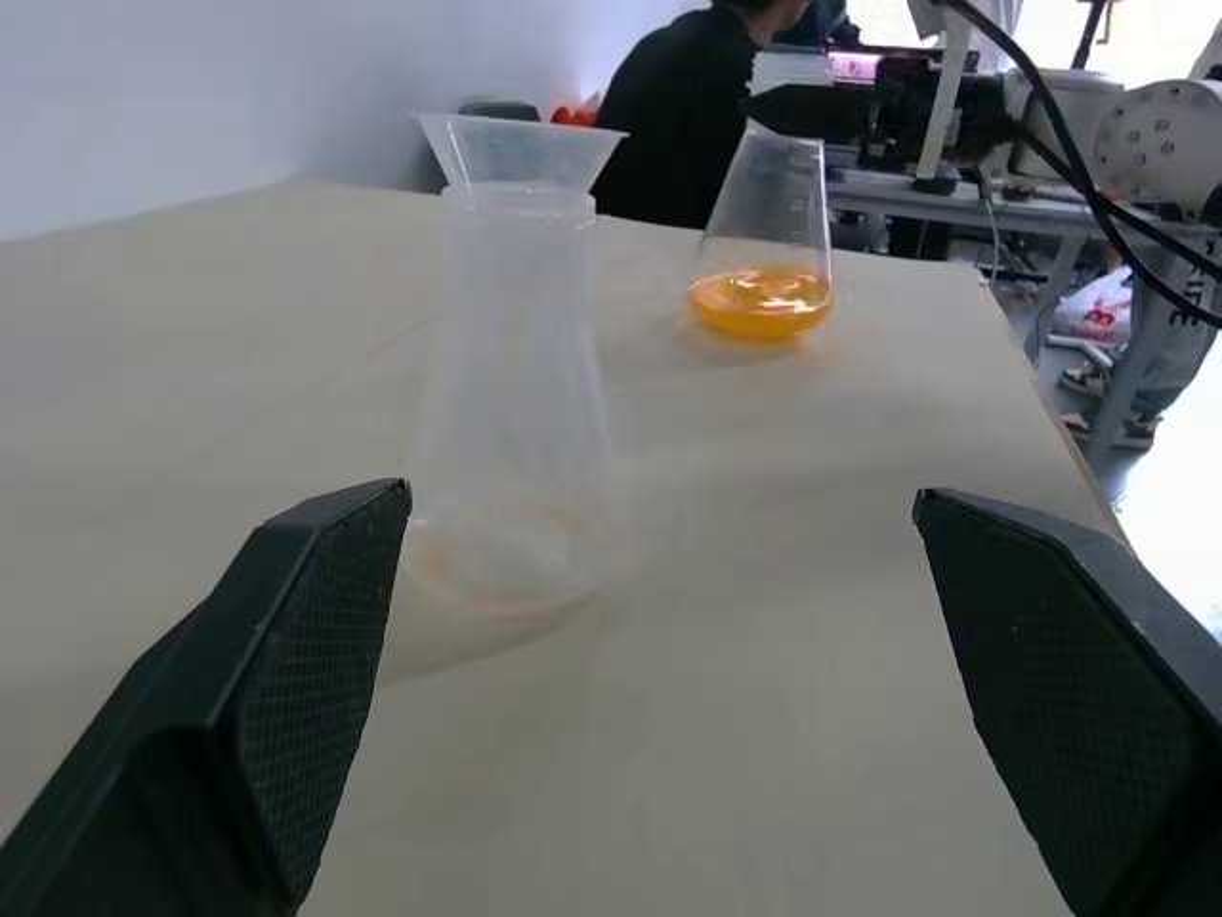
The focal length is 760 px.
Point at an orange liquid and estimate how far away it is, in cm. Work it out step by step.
Location: (774, 304)
Endpoints: (697, 312), (831, 295)
Span in pixels = sqrt((831 - 697)^2 + (312 - 295)^2) = 135 px
Actual span ≈ 8.2 cm
Distance from the camera = focal length * actual span / span in pixels = 760 * 8.2 / 135 = 46.2 cm
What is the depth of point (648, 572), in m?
0.262
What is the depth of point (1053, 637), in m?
0.073
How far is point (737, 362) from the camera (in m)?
0.454
